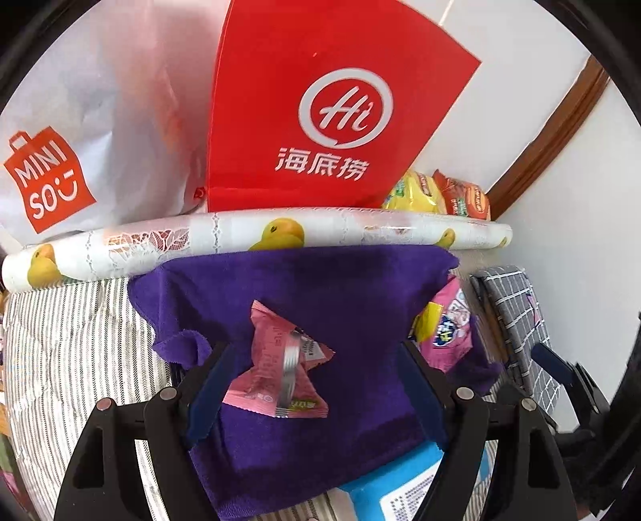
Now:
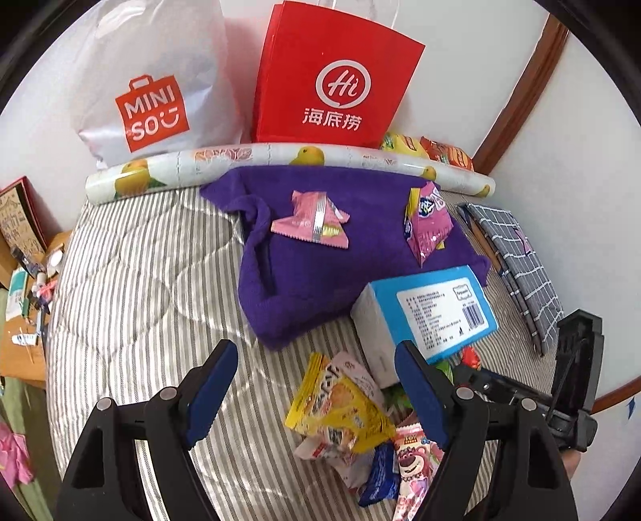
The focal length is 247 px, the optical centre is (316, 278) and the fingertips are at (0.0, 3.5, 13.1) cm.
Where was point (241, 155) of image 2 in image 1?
[172, 243]
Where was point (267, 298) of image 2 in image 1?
[220, 505]
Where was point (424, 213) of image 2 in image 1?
[441, 342]
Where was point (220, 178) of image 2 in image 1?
[149, 274]
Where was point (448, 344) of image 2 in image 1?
out of view
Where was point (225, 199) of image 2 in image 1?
[154, 323]
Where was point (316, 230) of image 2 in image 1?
[282, 403]
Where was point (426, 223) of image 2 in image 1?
[441, 352]
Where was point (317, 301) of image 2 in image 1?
[284, 501]
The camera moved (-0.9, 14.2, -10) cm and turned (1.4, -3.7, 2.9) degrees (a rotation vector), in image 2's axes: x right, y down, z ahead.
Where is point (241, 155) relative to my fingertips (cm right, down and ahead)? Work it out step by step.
Match in image 1: (172, 243)
Lens distortion: too large to triangulate
Estimated depth ≈ 28.4 cm
Right of the camera ≈ -9.8 cm
Down from the camera ≈ -16.1 cm
Offset = (right, down, depth) − fingertips = (-9.8, -16.1, 28.4) − (0.0, 3.5, 13.1) = (-9.8, -19.6, 15.3) cm
If I closed now, would that point be between the fingertips? no
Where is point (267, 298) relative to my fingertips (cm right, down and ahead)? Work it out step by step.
Match in image 1: (220, 505)
Lens distortion: too large to triangulate
Estimated depth ≈ 20.1 cm
Right of the camera = (x − centre x) × depth ÷ focal length = (267 − 316) × 20.1 ÷ 247 = -4.0 cm
Down from the camera = (y − centre y) × depth ÷ focal length = (298 − 278) × 20.1 ÷ 247 = 1.6 cm
Offset = (right, down, depth) − fingertips = (-4.0, 1.6, 20.1) − (0.0, 3.5, 13.1) = (-4.0, -1.9, 7.0) cm
If I closed now, would that point be between the fingertips? no
